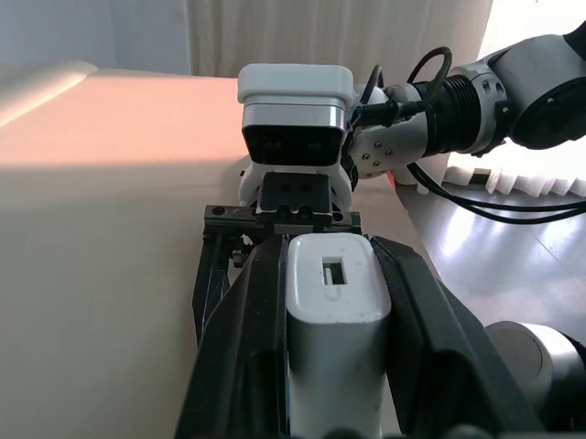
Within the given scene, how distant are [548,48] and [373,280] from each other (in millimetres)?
263

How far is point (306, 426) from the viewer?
0.084 metres

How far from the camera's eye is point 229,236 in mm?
178

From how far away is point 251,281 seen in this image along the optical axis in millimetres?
74

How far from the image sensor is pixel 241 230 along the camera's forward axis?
0.176m

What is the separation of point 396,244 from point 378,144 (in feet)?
0.590

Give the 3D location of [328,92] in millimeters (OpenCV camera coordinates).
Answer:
(14, -49, 138)

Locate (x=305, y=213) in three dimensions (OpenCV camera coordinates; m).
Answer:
(0.006, -0.004, 0.173)

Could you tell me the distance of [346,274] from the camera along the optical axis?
0.264 feet

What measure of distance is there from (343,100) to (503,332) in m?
0.309

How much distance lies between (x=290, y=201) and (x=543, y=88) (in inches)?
7.72

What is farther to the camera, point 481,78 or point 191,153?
point 191,153

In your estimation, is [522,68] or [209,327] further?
[522,68]

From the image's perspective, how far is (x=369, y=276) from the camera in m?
0.080

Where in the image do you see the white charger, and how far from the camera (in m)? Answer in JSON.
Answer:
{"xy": [333, 311], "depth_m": 0.071}

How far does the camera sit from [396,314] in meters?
0.070

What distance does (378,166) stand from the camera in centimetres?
26.8

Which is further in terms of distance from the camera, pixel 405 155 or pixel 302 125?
pixel 405 155
